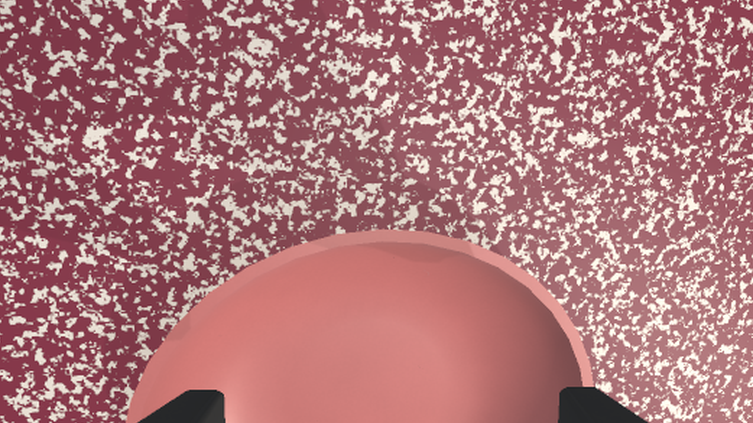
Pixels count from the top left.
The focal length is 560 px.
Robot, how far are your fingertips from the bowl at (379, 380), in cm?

approx. 6.1 cm

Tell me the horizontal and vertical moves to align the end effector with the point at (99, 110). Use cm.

7.2 cm to the left and 5.6 cm up

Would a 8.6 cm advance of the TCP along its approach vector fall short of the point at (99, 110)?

no

